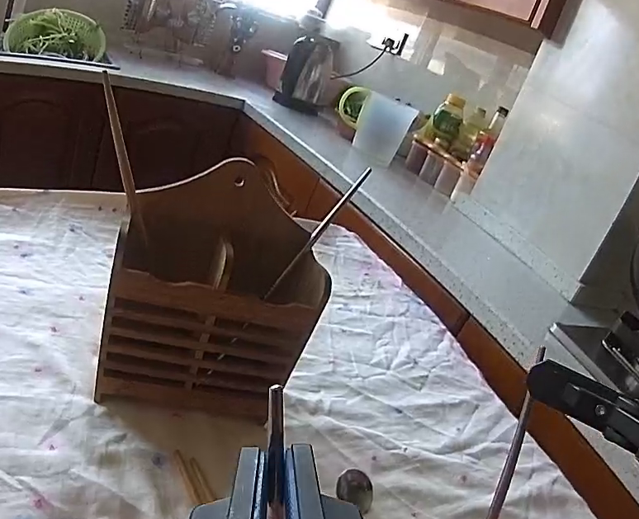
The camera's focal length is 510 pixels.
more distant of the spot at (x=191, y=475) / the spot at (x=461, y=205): The spot at (x=461, y=205).
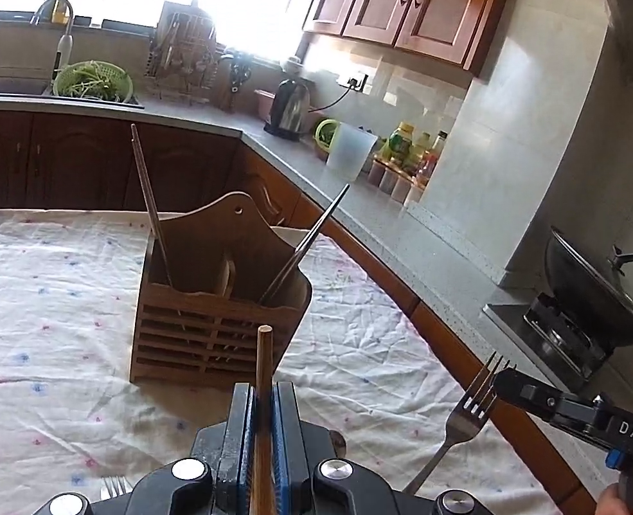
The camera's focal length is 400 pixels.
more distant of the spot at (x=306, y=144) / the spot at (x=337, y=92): The spot at (x=337, y=92).
